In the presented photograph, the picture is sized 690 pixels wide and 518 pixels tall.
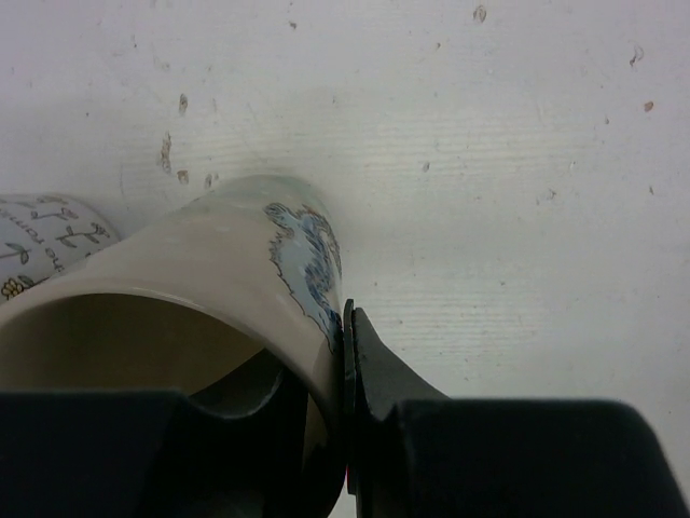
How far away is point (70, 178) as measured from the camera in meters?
0.223

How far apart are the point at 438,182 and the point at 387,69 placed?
66mm

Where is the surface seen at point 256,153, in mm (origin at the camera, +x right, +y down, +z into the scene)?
(-51, -58, 226)

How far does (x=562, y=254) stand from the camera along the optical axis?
0.246 metres

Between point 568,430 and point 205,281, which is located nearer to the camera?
point 568,430

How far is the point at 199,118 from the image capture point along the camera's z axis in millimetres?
220

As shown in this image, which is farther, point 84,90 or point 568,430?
point 84,90

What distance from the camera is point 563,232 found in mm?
243

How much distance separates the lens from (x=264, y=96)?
8.66 inches

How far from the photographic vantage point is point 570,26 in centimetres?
22.0

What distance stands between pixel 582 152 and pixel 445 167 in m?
0.078

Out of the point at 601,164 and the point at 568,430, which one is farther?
the point at 601,164

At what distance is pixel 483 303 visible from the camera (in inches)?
9.82

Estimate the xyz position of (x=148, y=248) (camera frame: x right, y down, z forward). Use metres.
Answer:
(-0.045, -0.003, 0.092)

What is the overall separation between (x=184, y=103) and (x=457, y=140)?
0.147 metres

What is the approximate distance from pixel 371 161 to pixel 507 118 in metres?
0.078

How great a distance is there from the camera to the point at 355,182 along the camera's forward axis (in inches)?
9.11
